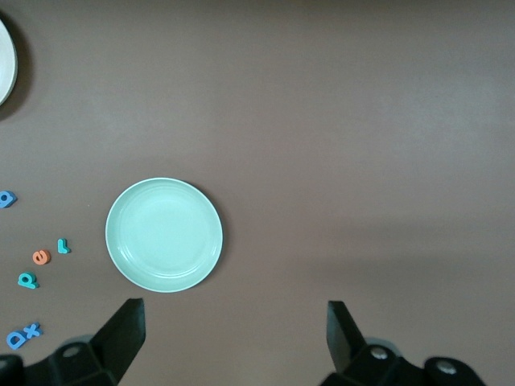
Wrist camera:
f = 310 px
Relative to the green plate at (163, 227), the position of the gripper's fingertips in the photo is lower.
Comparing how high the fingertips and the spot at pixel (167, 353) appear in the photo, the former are higher.
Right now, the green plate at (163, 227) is 0.412 m from the gripper tips.
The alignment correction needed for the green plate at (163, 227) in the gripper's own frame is 0.153 m left and 0.042 m down.
